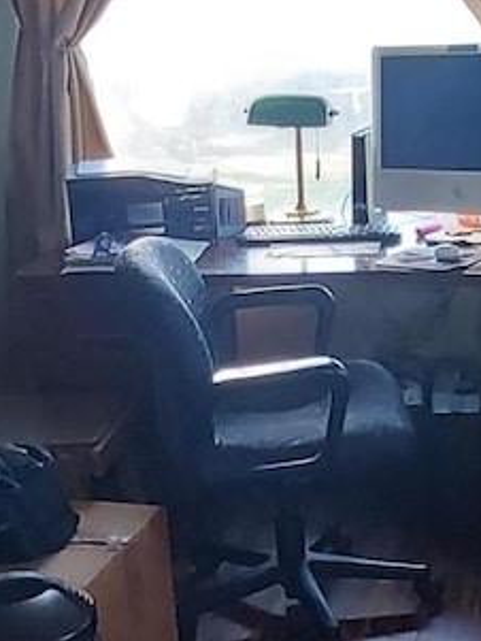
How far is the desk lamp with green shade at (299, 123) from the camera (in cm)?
364.1
